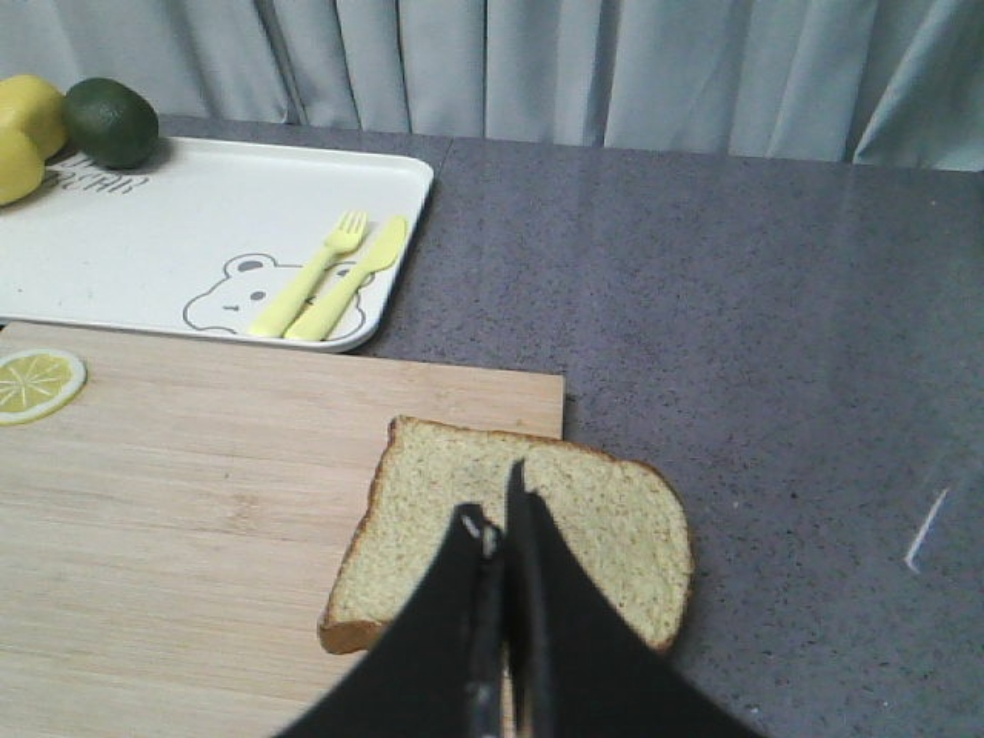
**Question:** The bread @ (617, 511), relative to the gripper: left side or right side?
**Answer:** Right.

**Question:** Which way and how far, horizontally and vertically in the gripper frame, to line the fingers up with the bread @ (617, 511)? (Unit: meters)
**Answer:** Right by 0.053m; down by 0.113m.

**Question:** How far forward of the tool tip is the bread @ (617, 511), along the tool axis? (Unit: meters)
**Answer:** About 0.192m.

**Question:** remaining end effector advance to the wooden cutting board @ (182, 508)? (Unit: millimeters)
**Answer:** About 203mm.

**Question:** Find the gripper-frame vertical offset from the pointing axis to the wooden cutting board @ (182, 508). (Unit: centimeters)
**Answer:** Down by 11.9cm.

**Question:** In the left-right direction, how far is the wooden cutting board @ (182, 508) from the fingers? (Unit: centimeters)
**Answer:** Left by 14.5cm.

